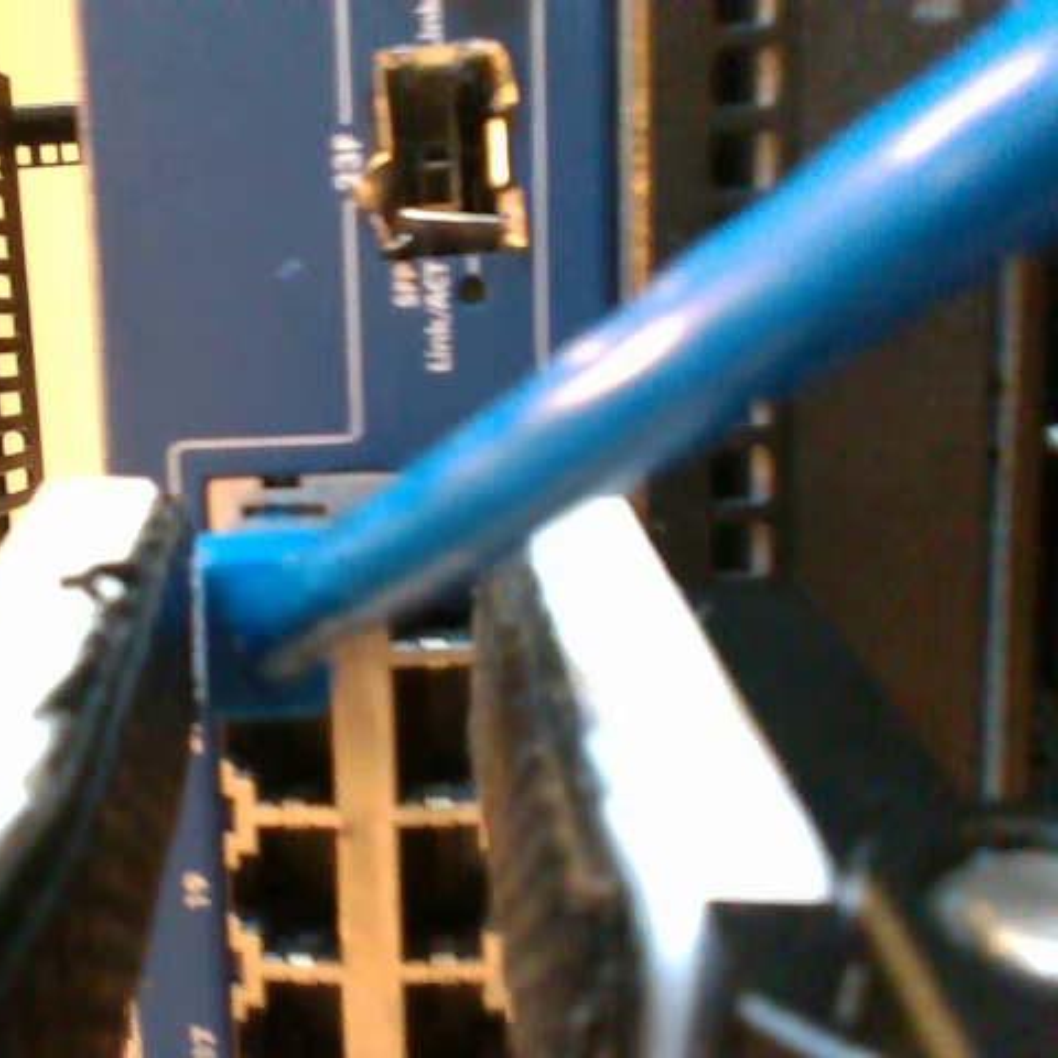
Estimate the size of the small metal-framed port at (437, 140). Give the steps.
Actual size ≈ 1.6 cm
Endpoints: (432, 45), (445, 254)
Size in pixels = √((445 − 432)² + (254 − 45)²) = 209 px
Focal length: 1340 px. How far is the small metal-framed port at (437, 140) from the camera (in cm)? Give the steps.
Distance = focal length × actual size ÷ size in pixels = 1340 × 1.6 ÷ 209 = 10.3 cm
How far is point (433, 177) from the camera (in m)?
0.110
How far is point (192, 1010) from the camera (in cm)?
12.2
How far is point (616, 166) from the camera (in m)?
0.108
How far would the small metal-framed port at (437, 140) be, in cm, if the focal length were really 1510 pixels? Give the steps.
Distance = focal length × actual size ÷ size in pixels = 1510 × 1.6 ÷ 209 = 11.6 cm
